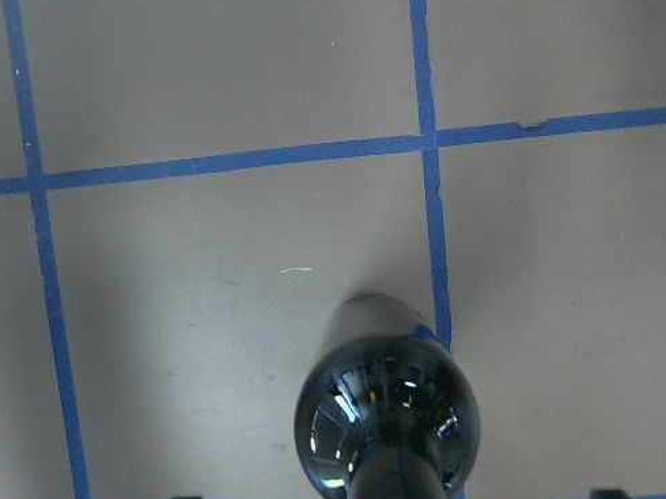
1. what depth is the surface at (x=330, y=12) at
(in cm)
37.4 centimetres
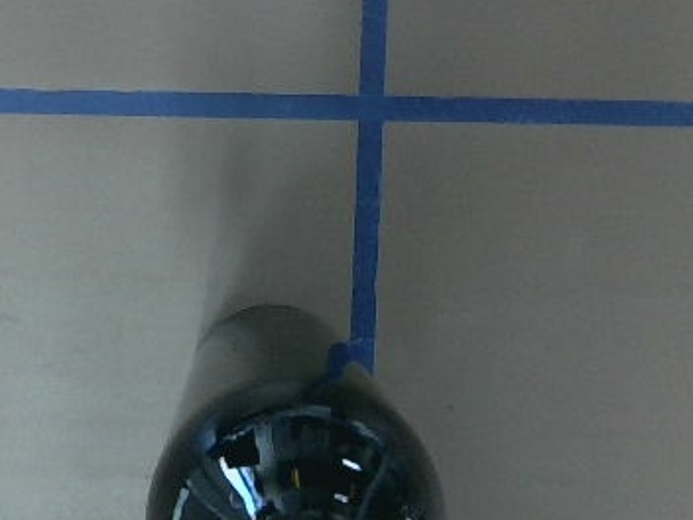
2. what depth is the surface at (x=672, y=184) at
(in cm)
37.7 centimetres
